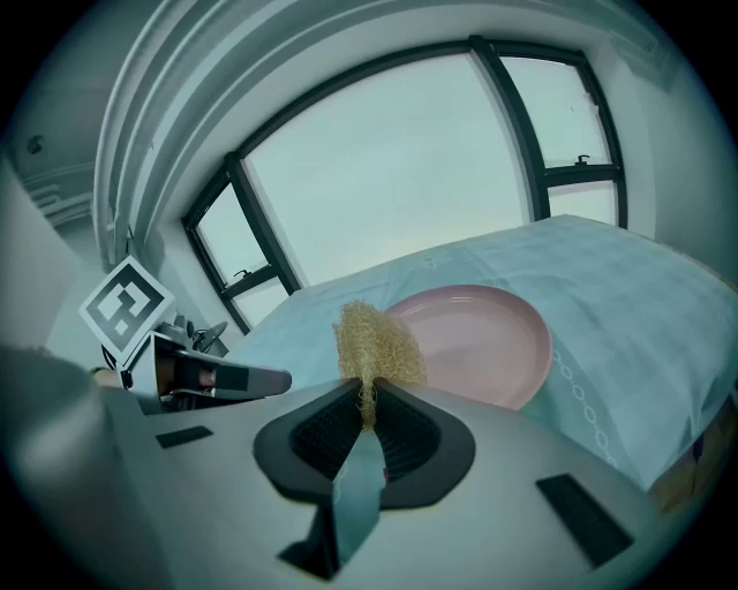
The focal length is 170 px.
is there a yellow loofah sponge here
Yes.

